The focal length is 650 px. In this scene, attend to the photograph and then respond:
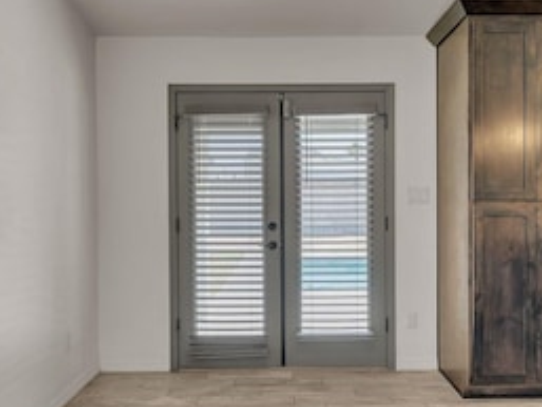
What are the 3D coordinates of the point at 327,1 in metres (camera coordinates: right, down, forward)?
(0.39, -1.36, 4.38)

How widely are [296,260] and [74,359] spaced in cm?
171

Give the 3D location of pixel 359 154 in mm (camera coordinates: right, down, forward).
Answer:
(674, -365, 4915)

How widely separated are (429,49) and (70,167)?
2.75 meters

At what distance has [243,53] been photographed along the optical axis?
196 inches

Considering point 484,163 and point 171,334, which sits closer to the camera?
point 484,163

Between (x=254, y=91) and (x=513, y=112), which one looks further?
(x=254, y=91)

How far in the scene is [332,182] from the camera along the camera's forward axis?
4.91 metres

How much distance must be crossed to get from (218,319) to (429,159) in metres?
2.01

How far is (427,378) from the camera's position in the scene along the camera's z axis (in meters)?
4.66

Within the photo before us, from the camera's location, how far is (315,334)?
4958 mm

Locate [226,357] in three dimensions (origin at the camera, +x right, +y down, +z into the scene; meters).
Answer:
(-0.33, 1.17, 4.98)

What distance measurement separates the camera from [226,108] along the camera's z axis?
4950mm

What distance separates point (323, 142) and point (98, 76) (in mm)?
1784

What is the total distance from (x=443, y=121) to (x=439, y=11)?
78 cm

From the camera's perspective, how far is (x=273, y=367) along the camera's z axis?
494cm

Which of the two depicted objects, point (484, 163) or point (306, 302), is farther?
point (306, 302)

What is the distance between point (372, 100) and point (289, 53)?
2.35ft

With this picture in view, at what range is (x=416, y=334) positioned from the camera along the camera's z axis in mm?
4927

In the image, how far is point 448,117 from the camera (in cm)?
464

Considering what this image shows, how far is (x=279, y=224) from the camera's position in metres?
4.91
